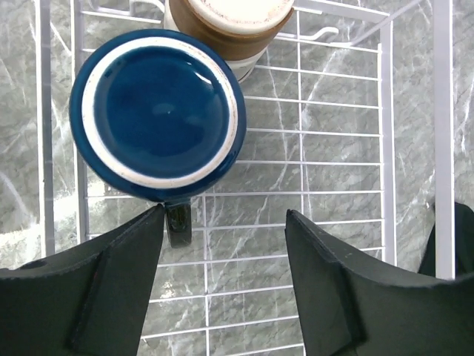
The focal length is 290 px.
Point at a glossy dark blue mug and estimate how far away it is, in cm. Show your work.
Pixel: (157, 105)
Edges: (93, 53), (222, 176)
Apparent span = √((222 - 93)² + (176 - 53)²) = 178 px
Physical span ≈ 7.9 cm
Depth = focal length · physical span / apparent span = 290 · 7.9 / 178 = 12.9 cm
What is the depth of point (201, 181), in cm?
13.7
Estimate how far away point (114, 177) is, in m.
0.128
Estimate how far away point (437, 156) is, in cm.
21.7
